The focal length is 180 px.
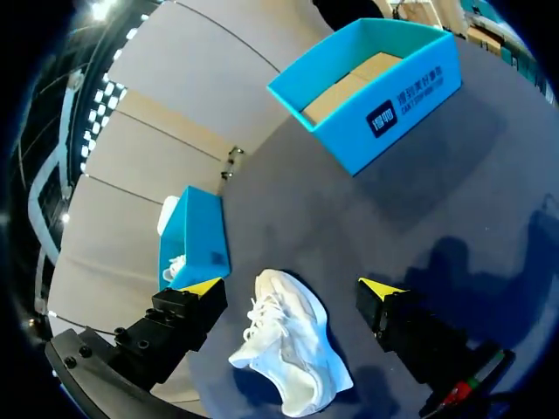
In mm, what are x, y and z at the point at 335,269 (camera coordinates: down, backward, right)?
(95, -306, 77)

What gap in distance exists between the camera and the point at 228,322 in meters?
0.45

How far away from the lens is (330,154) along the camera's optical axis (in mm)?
384

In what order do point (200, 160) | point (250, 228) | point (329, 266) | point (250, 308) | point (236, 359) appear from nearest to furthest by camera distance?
point (236, 359) < point (329, 266) < point (250, 308) < point (250, 228) < point (200, 160)

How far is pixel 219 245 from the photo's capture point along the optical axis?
516mm

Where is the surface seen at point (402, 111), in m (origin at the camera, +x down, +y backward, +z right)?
(-0.174, -0.233, 0.186)

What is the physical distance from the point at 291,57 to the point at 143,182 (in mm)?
1946

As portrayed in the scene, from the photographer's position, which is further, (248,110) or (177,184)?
(177,184)

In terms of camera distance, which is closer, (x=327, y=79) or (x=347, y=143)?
(x=347, y=143)

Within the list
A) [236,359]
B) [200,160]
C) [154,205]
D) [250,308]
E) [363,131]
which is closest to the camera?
[236,359]

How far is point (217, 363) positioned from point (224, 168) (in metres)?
2.40

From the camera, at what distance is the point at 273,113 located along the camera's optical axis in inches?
60.42

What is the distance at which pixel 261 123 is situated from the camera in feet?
5.17

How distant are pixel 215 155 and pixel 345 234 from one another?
7.862 ft

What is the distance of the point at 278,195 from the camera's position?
454 mm

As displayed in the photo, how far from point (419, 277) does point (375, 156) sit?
0.22 meters

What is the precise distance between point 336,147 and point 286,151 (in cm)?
24.9

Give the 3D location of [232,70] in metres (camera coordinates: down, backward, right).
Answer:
(-1.149, -1.071, -0.470)

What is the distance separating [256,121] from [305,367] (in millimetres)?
1758

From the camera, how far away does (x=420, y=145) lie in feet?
0.84

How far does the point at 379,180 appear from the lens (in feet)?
0.98

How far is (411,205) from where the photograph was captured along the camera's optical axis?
249 mm

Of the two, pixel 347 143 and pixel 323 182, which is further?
pixel 323 182
